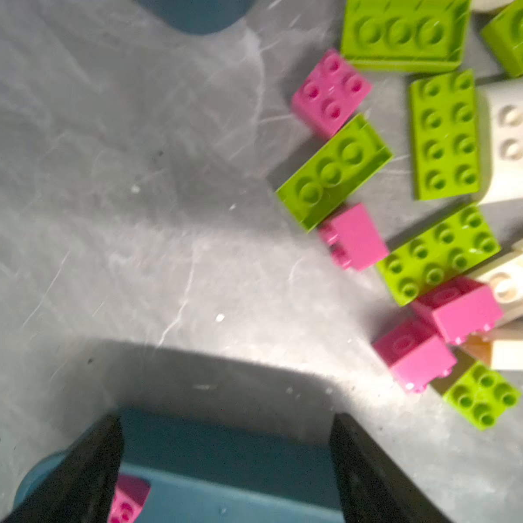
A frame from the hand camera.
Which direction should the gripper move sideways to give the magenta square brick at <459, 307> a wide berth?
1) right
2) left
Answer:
2
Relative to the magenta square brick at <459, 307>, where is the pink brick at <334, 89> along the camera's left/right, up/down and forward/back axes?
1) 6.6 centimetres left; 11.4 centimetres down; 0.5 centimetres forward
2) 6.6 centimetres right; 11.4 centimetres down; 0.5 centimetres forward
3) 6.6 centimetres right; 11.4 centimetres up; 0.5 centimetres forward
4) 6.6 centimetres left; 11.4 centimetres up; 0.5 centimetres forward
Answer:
4
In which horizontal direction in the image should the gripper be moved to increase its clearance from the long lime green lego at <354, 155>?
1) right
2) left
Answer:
2
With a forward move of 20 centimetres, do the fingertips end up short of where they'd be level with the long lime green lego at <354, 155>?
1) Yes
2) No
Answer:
2
